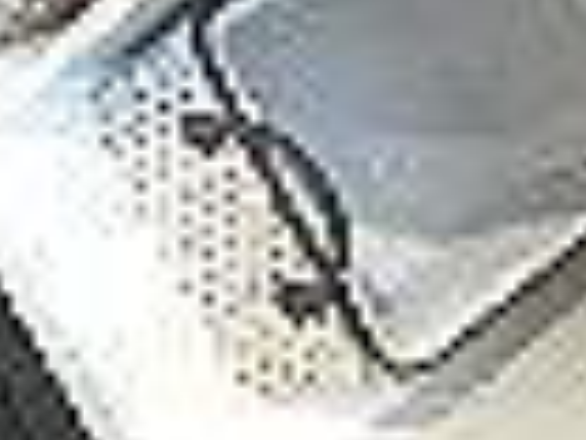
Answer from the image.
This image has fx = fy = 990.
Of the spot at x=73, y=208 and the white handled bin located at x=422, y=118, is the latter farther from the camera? yep
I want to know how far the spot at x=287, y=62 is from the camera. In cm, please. roughly 87.5 cm
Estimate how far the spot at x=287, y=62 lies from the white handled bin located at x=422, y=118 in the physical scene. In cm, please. roughly 15.3 cm
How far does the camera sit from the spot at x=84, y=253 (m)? roughly 0.792 m
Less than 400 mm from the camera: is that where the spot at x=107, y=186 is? nope
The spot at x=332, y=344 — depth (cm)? roughly 72.5 cm
